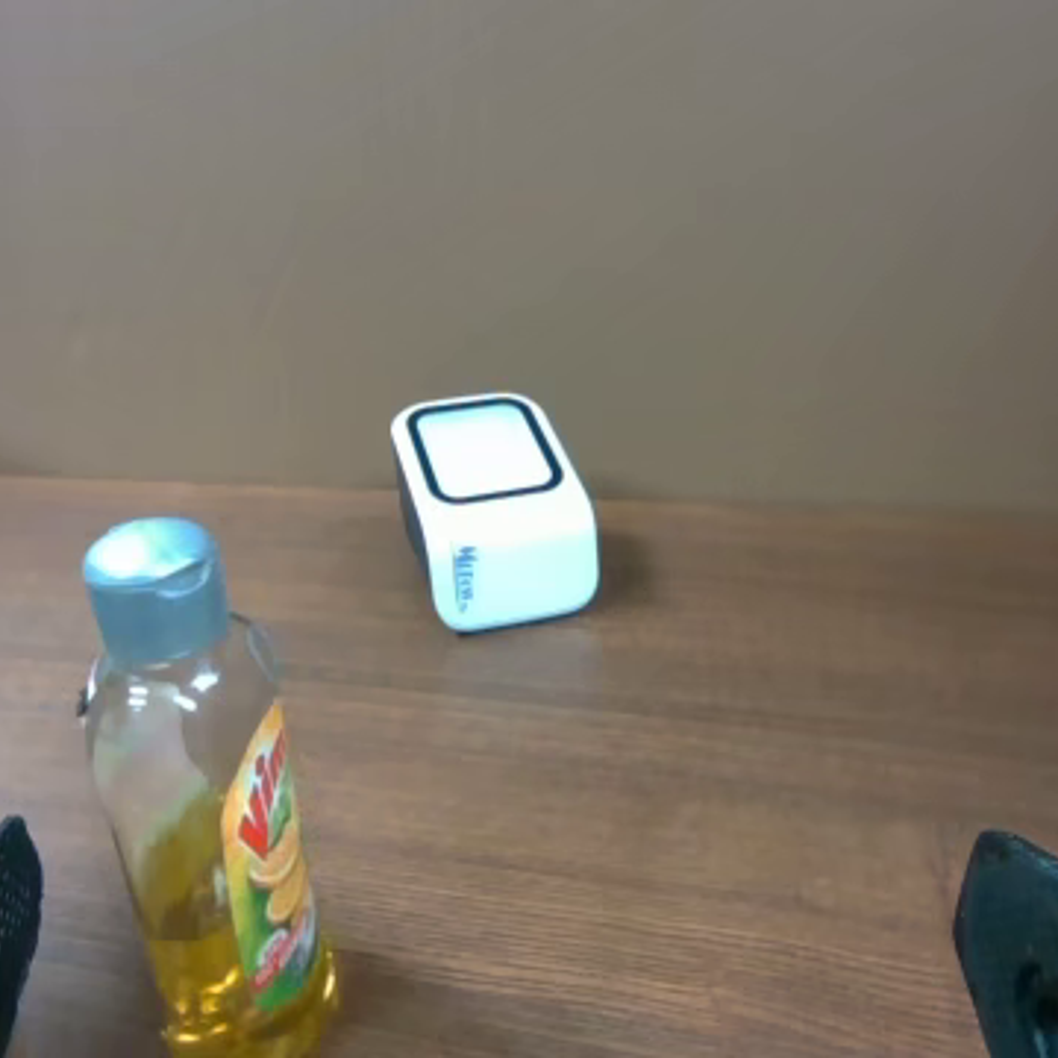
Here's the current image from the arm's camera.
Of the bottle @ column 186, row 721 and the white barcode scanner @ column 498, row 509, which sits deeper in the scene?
the white barcode scanner
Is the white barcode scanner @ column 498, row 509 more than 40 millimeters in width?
yes
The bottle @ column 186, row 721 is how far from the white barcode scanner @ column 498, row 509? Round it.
approximately 27 centimeters
